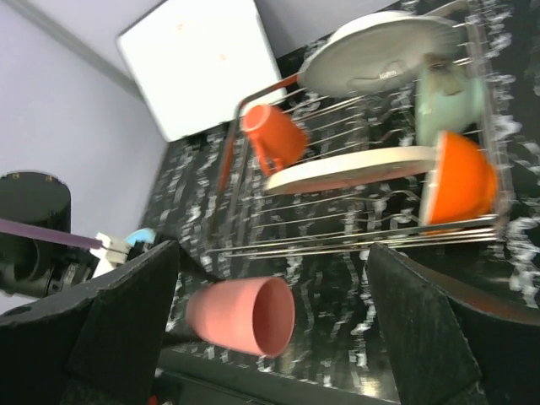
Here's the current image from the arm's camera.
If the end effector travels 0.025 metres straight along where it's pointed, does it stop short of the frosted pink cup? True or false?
True
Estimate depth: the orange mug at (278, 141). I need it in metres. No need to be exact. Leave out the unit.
0.56
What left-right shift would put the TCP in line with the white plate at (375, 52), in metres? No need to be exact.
0.13 right
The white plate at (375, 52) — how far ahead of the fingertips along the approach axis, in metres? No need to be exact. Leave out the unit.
0.32
